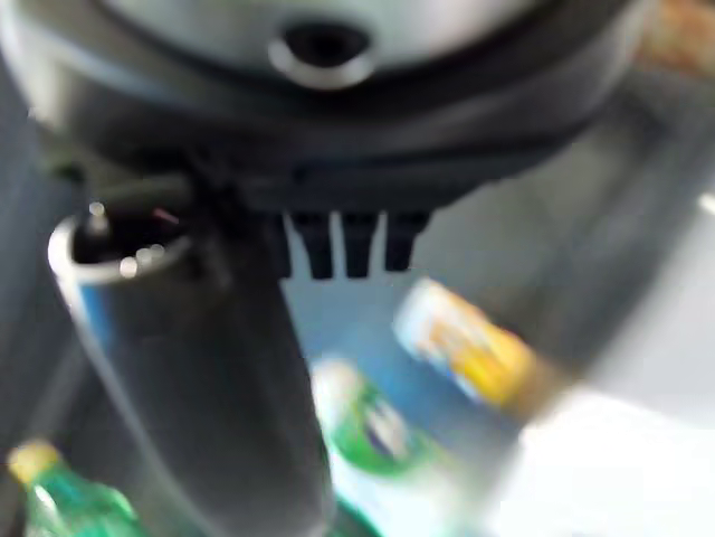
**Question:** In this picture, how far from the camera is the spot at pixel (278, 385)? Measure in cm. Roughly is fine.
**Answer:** 7 cm.

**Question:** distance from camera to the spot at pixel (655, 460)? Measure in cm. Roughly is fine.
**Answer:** 11 cm.

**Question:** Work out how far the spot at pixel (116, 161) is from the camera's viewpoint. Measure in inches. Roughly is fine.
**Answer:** 2 in.

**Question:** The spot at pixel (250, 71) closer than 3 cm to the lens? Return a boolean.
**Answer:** False

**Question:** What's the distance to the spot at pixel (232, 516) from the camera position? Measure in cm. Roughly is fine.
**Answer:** 8 cm.

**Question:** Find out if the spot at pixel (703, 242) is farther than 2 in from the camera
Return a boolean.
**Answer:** True

